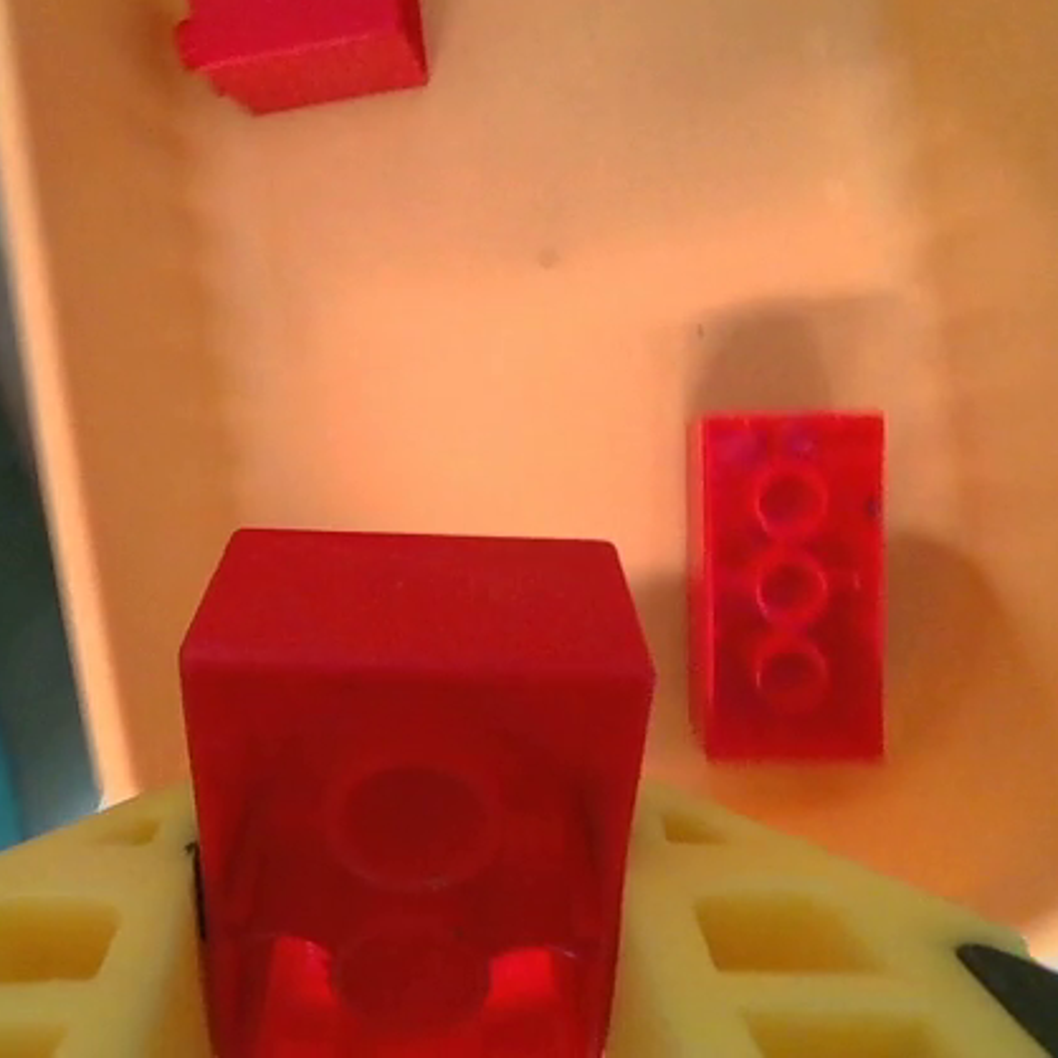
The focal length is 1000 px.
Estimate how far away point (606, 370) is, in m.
0.205
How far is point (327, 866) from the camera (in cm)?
6.8
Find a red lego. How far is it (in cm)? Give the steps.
Pixel: (416, 709)
Edges: (196, 793), (634, 793)
Size in pixels = 634 - 196 = 438 px
Physical size ~ 2.9 cm
Distance = focal length * physical size / size in pixels = 1000 * 2.9 / 438 = 6.6 cm
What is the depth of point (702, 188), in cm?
20.0
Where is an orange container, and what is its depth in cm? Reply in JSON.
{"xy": [783, 127], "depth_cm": 19.7}
